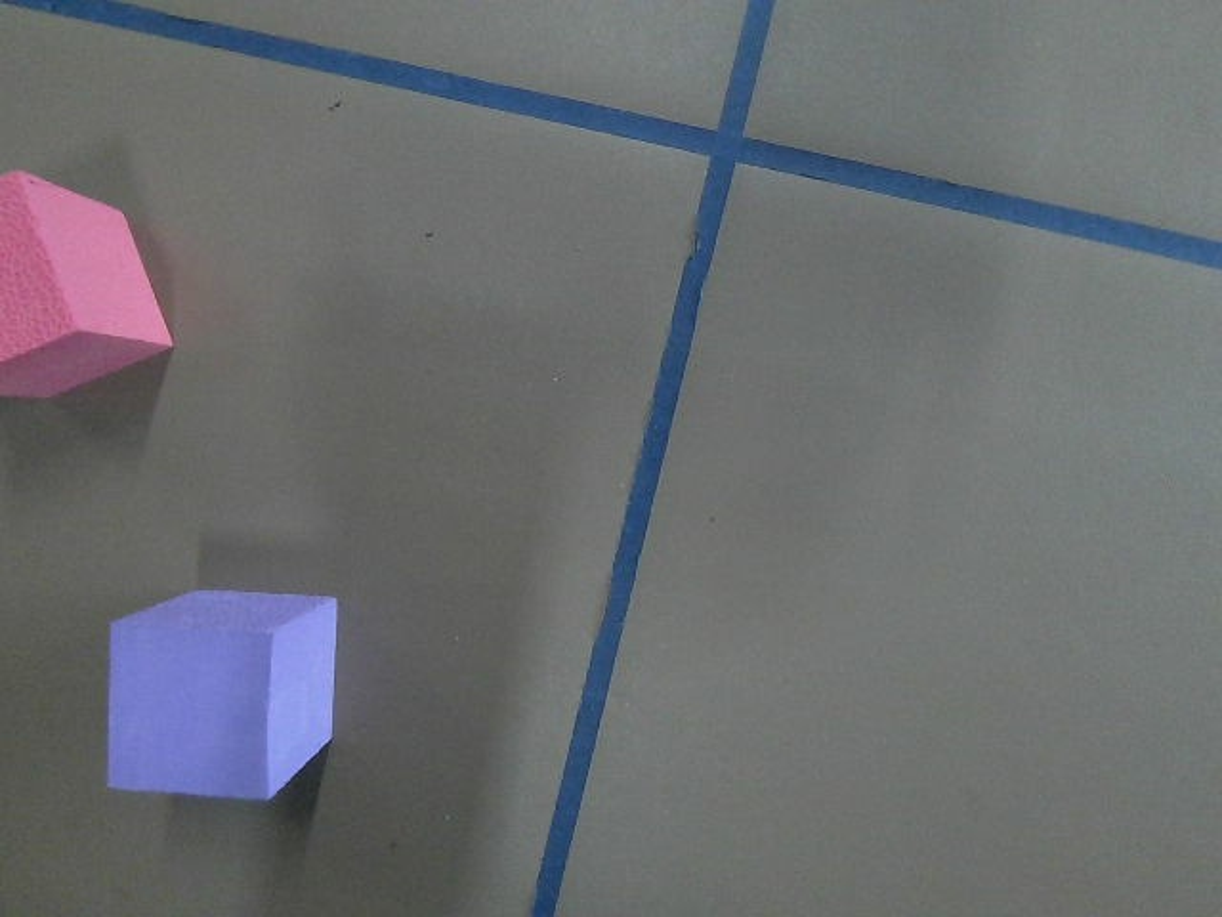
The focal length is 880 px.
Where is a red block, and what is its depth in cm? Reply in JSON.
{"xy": [69, 289], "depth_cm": 30.9}
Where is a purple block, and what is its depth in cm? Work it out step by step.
Location: (222, 690)
Opposite edges: (108, 689), (333, 700)
Apparent size = √((333 − 108)² + (700 − 689)²) = 225 px
Real size ≈ 8.3 cm
Distance = focal length × real size ÷ apparent size = 880 × 8.3 ÷ 225 = 32.5 cm
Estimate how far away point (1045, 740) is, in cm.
35.2
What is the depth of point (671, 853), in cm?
36.2
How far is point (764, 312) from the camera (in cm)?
35.2
